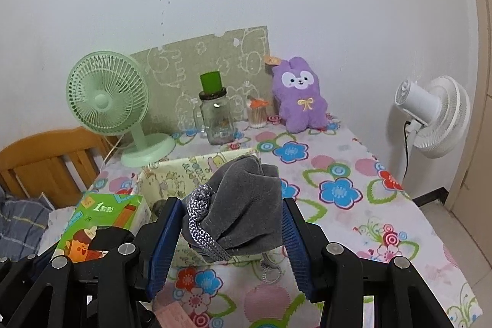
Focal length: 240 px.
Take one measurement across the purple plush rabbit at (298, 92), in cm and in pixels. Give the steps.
Physical size ≈ 13.8 cm
Opposite edges: (272, 99), (320, 88)
Size in pixels = sqrt((320 - 272)^2 + (99 - 88)^2) = 49 px
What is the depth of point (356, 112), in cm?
75.2
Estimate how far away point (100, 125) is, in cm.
51.0
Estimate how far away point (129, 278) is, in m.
0.064
